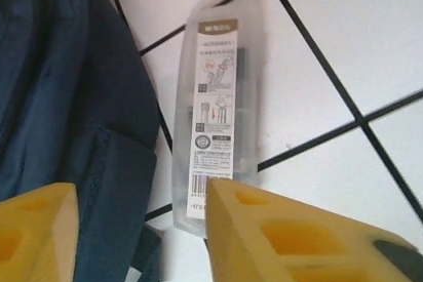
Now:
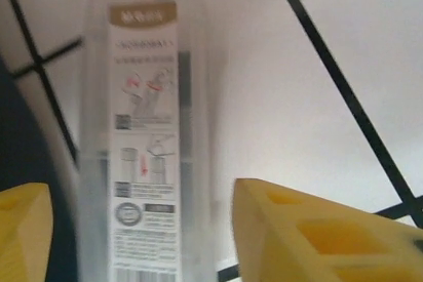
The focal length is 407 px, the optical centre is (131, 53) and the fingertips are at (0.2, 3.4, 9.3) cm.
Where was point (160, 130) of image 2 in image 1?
[224, 92]
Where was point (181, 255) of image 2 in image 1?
[233, 166]
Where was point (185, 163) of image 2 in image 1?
[238, 111]
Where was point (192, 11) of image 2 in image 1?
[248, 25]
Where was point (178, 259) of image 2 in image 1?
[231, 169]
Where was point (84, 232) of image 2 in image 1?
[175, 154]
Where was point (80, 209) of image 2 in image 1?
[173, 140]
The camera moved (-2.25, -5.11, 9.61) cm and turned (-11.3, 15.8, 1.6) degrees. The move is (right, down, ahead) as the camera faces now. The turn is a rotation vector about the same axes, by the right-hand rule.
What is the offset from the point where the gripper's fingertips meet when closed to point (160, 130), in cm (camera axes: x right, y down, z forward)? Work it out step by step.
In image 1: (224, 92)
Lens distortion: small
With the camera's turn undone = (224, 92) rotated by (11.3, -15.8, -1.6) degrees = (110, 10)
Parallax in y = 10 - 130 = -120 px
Pixels from centre = 10 - 53 = -43 px
Depth = (focal length * move down - pixels from centre * move ahead) / parallax = (407 * (-5.11) - (-43) * 9.61) / (-120) = (-2079.77 - (-413.23)) / (-120) = -1666.54 / (-120) = 13.9 cm
Right of the camera = (x - centre x) * depth / focal length = (160 - 131) * 13.9 / 407 = 1.0 cm
Down from the camera = (y - centre y) * depth / focal length = (130 - 53) * 13.9 / 407 = 2.6 cm
From the fingertips = (right, down, depth) - fingertips = (1.0, 2.6, 13.9) - (0.2, 3.4, 9.3) = (0.8, -0.8, 4.6) cm
Between the fingers? no
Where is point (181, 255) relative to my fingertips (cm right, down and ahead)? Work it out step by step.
In image 1: (233, 166)
Lens distortion: small
With the camera's turn undone = (233, 166) rotated by (11.3, -15.8, -1.6) degrees = (119, 79)
Parallax in y = 79 - 255 = -176 px
Pixels from centre = 79 - 53 = 26 px
Depth = (focal length * move down - pixels from centre * move ahead) / parallax = (407 * (-5.11) - 26 * 9.61) / (-176) = (-2079.77 - 249.86) / (-176) = -2329.63 / (-176) = 13.2 cm
Right of the camera = (x - centre x) * depth / focal length = (181 - 131) * 13.2 / 407 = 1.6 cm
Down from the camera = (y - centre y) * depth / focal length = (255 - 53) * 13.2 / 407 = 6.6 cm
From the fingertips = (right, down, depth) - fingertips = (1.6, 6.6, 13.2) - (0.2, 3.4, 9.3) = (1.4, 3.2, 3.9) cm
Between the fingers? no
